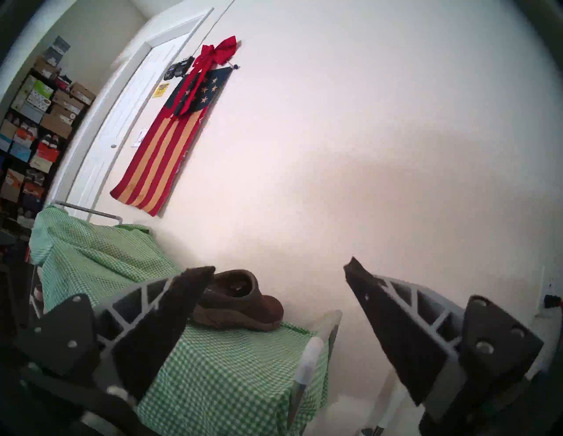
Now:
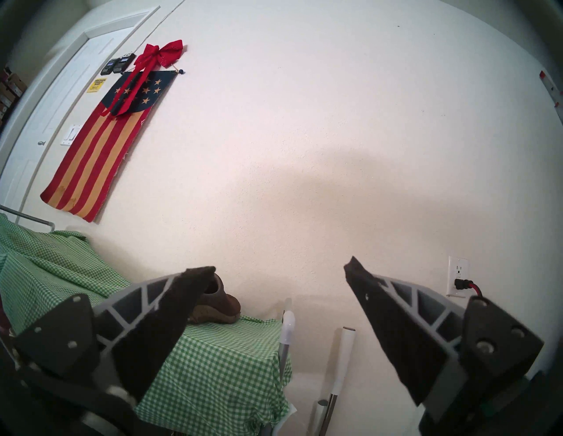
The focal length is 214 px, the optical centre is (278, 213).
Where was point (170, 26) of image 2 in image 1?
[224, 26]
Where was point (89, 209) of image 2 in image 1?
[154, 204]
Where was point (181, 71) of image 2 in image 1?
[236, 66]
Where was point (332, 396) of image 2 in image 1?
[377, 428]
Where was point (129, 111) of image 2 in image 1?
[189, 111]
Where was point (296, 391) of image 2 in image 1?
[339, 414]
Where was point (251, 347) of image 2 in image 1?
[265, 373]
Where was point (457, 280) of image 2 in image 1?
[547, 297]
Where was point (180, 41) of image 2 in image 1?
[233, 37]
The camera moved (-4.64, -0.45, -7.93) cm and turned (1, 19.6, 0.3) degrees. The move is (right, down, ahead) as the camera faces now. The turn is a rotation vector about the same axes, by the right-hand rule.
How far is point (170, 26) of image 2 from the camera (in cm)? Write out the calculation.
Match in image 1: (224, 26)
Lens distortion: too large to triangulate
Depth by eye ≈ 100.3 cm
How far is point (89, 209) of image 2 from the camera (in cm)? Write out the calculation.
Match in image 1: (154, 204)
Lens distortion: too large to triangulate
Depth by eye ≈ 65.5 cm
